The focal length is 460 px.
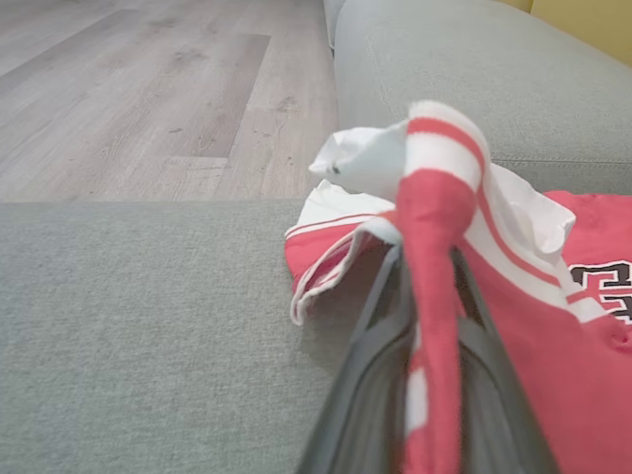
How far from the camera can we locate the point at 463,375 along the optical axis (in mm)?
69

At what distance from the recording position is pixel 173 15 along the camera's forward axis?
2.32 meters

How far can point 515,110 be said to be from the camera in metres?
0.52

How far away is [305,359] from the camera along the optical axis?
0.650 feet

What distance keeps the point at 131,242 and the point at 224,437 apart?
0.15m

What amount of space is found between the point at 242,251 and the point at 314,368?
0.10 m

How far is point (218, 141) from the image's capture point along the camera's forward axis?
121.7 centimetres

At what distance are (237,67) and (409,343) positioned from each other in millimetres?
1759

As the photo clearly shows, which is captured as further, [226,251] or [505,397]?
[226,251]

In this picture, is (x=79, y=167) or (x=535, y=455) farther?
(x=79, y=167)

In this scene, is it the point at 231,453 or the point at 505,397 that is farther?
the point at 231,453

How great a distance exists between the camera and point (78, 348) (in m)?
0.21

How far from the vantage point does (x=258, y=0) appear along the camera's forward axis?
108.47 inches

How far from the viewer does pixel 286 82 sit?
1593mm

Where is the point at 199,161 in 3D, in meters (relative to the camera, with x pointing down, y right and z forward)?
(-0.176, -0.260, 1.134)

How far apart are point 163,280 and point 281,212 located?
9.1 centimetres

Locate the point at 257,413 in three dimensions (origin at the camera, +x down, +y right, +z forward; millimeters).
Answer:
(65, -21, 178)
